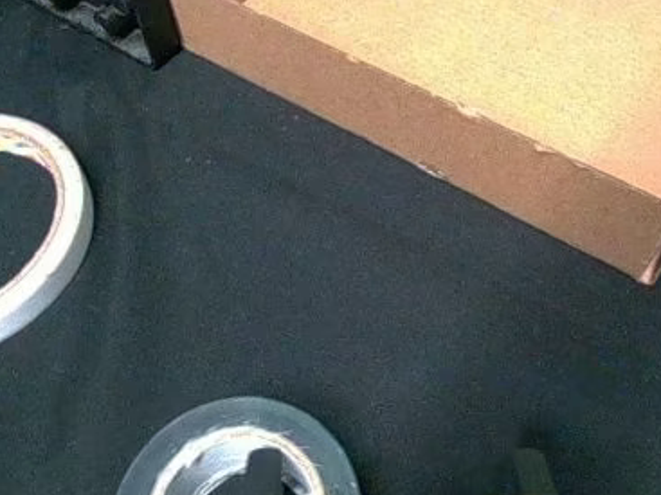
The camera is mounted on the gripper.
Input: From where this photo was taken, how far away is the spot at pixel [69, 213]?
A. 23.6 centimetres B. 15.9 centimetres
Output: A
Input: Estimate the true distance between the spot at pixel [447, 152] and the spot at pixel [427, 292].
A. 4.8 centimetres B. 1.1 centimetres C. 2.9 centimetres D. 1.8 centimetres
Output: A
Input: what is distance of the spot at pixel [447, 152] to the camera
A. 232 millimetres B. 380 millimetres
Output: A
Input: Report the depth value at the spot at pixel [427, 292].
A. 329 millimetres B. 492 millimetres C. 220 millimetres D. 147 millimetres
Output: C
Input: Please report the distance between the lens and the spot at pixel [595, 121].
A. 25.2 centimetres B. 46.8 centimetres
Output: A
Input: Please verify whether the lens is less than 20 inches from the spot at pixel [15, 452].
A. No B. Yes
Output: B
